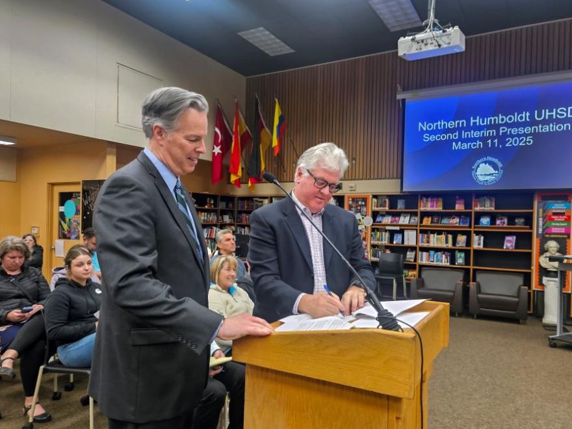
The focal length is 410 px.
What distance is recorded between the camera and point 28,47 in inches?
222

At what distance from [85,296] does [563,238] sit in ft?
22.8

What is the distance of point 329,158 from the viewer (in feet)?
5.59

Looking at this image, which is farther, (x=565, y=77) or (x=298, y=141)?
(x=298, y=141)

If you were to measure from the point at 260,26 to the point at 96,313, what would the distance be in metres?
6.05

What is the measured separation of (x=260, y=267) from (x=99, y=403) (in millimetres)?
816

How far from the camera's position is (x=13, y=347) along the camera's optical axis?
10.1 ft

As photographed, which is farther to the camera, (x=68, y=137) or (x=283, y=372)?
(x=68, y=137)

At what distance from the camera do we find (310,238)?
183 cm

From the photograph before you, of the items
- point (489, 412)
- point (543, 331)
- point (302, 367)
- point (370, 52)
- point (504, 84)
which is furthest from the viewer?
point (370, 52)

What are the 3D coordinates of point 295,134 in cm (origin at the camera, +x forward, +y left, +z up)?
(945, -22, 186)

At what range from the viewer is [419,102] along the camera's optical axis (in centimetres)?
775

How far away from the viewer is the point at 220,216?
31.8ft

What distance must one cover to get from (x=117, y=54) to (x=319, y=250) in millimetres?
6522

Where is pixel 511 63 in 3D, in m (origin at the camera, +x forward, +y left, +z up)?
(7.35, -4.07, 2.73)

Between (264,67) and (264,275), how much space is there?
859 cm

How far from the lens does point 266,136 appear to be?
9.08 metres

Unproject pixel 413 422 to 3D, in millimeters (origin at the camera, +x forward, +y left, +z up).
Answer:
(1270, -403, -661)

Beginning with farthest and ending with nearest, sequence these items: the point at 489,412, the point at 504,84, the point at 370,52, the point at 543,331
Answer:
1. the point at 370,52
2. the point at 504,84
3. the point at 543,331
4. the point at 489,412

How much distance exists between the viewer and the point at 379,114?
8495 millimetres

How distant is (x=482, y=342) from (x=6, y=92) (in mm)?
7068

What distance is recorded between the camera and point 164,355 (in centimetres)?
112
